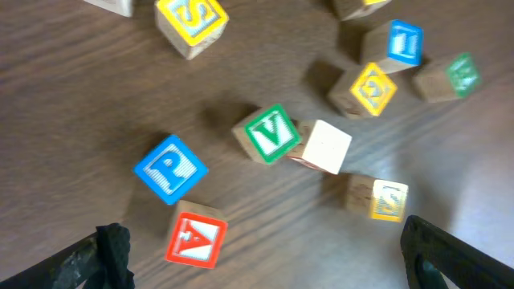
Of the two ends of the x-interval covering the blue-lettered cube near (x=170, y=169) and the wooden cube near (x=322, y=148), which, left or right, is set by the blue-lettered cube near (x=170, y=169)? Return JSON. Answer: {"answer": "left"}
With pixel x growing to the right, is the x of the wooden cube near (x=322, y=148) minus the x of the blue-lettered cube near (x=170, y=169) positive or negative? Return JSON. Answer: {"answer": "positive"}
